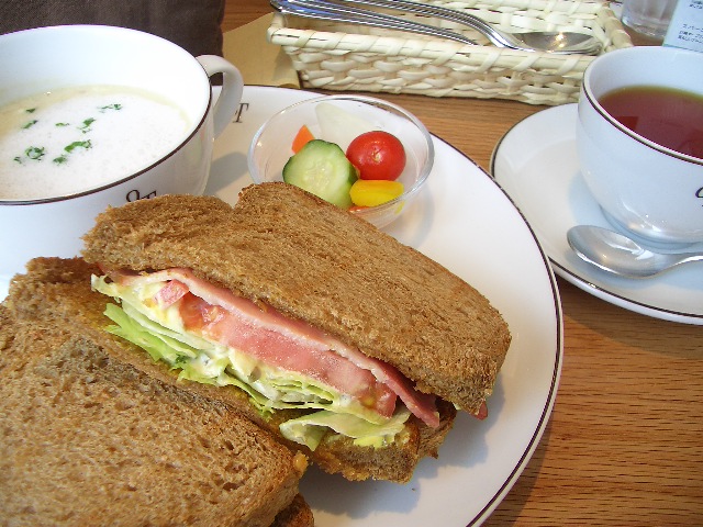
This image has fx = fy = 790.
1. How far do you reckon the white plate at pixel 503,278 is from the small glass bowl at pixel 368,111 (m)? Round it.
0.11 meters
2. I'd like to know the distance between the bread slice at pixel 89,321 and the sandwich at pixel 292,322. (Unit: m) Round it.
0.06 meters
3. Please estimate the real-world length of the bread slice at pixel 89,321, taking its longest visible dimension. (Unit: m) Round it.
0.13 meters
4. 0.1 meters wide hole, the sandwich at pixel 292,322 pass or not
yep
